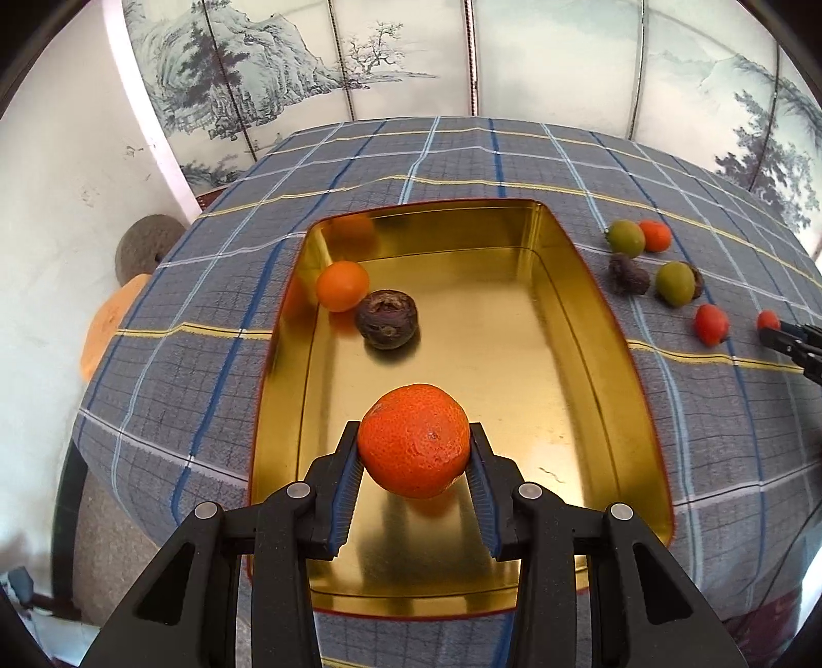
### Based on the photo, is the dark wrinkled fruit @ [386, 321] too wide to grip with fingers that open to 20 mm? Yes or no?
Yes

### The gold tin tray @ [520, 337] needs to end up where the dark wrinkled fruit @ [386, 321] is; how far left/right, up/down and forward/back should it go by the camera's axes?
85 mm left, 9 mm up and 11 mm back

